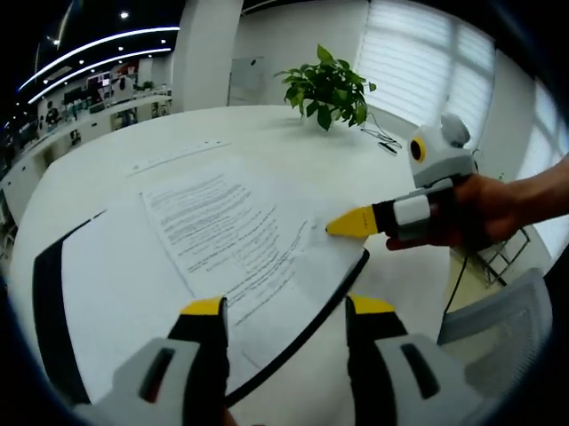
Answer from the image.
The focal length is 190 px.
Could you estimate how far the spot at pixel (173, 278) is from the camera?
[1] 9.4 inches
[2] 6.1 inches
2
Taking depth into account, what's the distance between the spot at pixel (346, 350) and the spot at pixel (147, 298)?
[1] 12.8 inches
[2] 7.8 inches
2
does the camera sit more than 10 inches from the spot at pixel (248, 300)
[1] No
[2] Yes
1
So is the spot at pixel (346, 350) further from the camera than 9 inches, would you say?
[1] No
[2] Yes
1
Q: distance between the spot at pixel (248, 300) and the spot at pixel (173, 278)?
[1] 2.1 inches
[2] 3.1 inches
2
